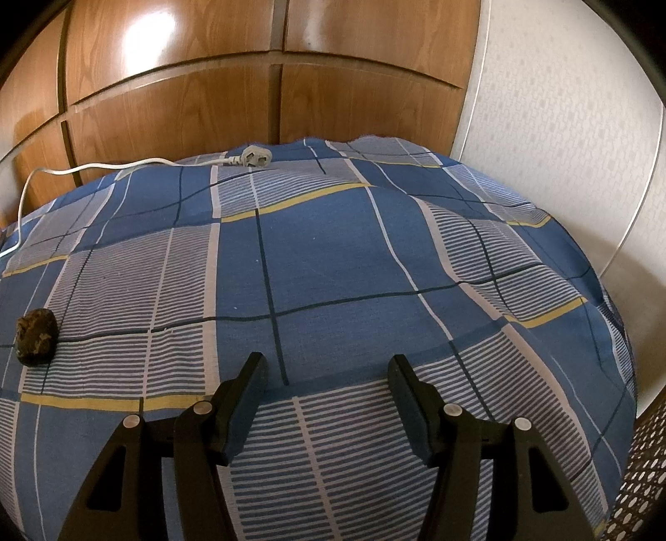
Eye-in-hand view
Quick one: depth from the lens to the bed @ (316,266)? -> about 0.173 metres
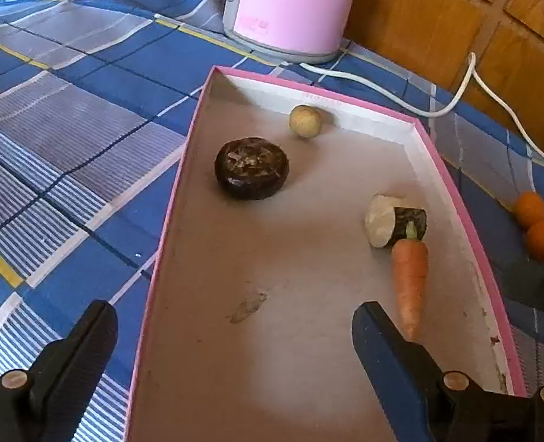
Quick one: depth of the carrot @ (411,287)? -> about 0.187 metres
